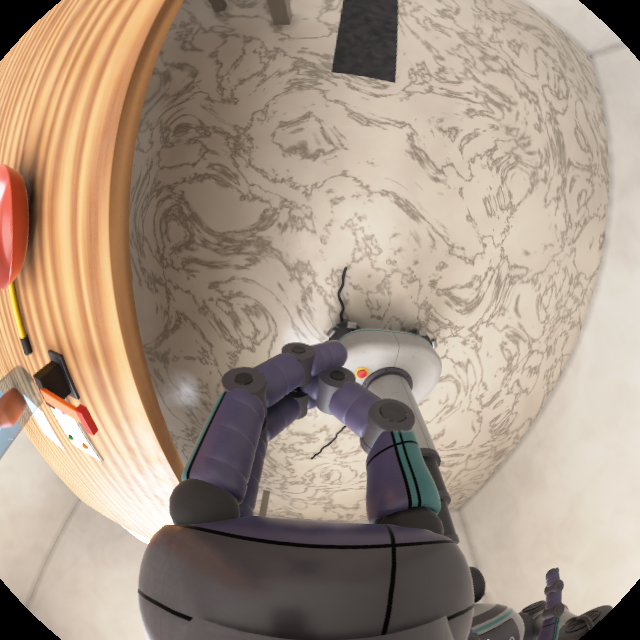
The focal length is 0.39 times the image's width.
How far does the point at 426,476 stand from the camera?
0.140 ft

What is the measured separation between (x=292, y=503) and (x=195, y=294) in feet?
5.870

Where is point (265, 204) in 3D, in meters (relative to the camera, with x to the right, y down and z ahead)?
(-0.202, -0.427, 0.834)

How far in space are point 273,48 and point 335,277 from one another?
104.3 cm

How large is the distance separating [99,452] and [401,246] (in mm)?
1134

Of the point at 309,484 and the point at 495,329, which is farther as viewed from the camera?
the point at 309,484

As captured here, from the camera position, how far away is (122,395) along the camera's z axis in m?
0.257

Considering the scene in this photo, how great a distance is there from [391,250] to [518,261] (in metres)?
0.656

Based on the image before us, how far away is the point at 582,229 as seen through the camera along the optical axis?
2.507 feet

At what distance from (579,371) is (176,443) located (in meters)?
2.825

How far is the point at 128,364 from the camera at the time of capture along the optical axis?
0.235 meters

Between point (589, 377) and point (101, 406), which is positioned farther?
point (589, 377)

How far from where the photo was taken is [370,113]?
2.243 feet

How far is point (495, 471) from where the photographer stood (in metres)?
1.556

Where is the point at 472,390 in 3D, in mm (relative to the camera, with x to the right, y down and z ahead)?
(845, 391, 1157)

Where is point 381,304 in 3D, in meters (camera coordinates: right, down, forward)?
(0.248, -0.063, 0.979)

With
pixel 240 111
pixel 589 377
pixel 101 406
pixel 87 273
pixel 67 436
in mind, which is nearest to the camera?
pixel 87 273

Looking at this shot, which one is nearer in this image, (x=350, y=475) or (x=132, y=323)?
(x=132, y=323)

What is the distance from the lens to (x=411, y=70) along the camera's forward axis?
0.582 meters

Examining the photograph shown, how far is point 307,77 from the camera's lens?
2.041 feet

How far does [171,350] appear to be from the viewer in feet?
3.574

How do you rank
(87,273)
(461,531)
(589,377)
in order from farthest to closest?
(461,531)
(589,377)
(87,273)

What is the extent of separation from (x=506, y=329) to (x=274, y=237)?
1180mm
